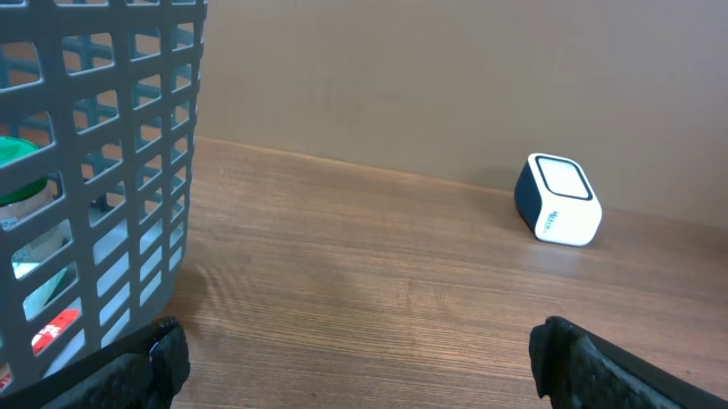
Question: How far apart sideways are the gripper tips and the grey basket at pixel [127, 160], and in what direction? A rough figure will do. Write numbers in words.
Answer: Five inches left

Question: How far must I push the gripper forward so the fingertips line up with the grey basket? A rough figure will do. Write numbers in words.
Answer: Four inches

